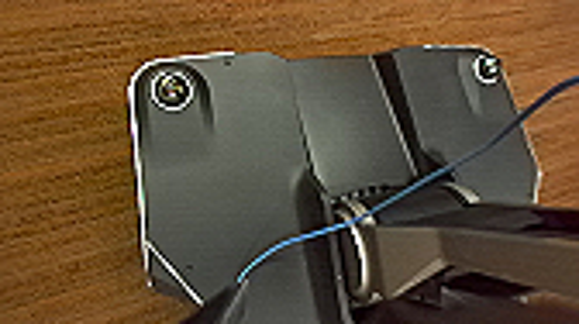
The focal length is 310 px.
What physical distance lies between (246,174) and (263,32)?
341 mm

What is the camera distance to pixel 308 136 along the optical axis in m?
0.495

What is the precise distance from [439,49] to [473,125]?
0.150 metres

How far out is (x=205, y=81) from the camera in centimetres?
44.7

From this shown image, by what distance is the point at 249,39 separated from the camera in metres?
0.604

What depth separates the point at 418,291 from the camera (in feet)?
1.037

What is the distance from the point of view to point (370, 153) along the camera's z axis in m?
0.512

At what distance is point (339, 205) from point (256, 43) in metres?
0.353

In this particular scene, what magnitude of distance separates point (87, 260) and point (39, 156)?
0.685 feet

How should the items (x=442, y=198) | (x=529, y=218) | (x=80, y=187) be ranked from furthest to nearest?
(x=80, y=187) > (x=442, y=198) > (x=529, y=218)

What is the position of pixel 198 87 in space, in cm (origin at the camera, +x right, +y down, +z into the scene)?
(-12.9, -10.5, 44.3)

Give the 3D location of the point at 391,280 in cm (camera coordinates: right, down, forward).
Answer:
(10.9, 12.8, 33.5)

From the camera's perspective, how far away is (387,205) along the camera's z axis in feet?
1.187

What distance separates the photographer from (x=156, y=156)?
15.99 inches

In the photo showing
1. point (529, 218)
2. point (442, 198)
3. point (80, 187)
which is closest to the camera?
point (529, 218)

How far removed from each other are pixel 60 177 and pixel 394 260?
1.726ft

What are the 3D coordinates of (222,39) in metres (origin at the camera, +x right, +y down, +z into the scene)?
(-0.126, -0.230, 0.586)

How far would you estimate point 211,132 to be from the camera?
0.431m

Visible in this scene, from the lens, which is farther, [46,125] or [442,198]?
[46,125]

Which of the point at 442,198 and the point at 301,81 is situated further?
the point at 301,81

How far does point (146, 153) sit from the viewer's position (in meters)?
0.403

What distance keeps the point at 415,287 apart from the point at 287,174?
0.681 feet

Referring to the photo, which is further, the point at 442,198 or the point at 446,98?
the point at 446,98
